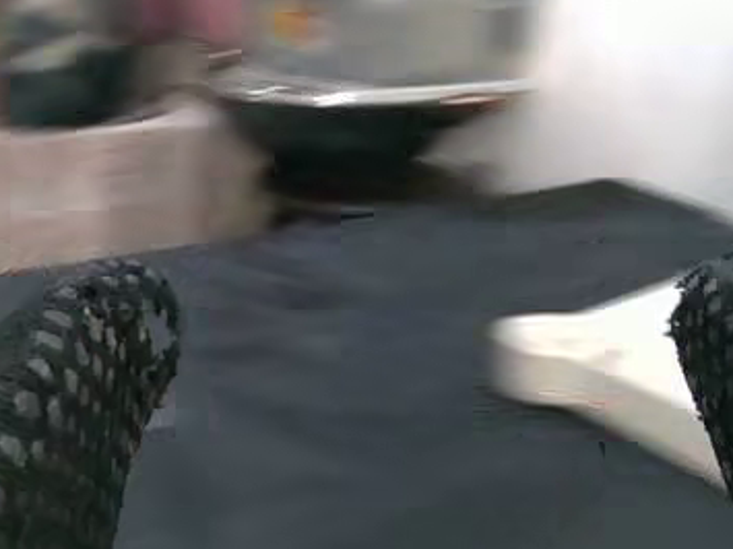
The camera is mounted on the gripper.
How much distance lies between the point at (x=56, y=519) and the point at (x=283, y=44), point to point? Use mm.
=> 970 millimeters
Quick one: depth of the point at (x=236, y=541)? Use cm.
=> 37.1 centimeters
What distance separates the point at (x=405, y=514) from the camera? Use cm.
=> 39.8 centimeters
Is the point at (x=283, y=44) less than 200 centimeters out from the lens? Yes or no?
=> yes
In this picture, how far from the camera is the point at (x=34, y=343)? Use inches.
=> 2.9 inches
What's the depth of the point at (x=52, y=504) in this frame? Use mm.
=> 68 millimeters
